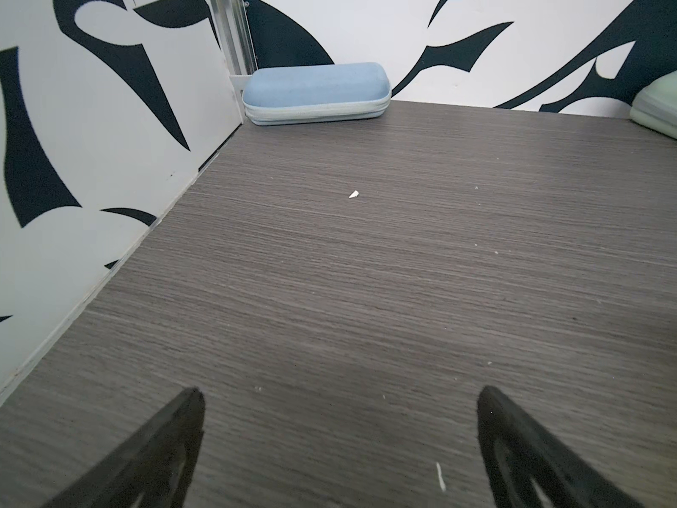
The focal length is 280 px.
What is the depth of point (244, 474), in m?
0.13
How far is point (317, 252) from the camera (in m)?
0.22
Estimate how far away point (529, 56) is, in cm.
35.1
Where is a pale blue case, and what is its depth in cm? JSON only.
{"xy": [315, 92], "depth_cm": 32.7}
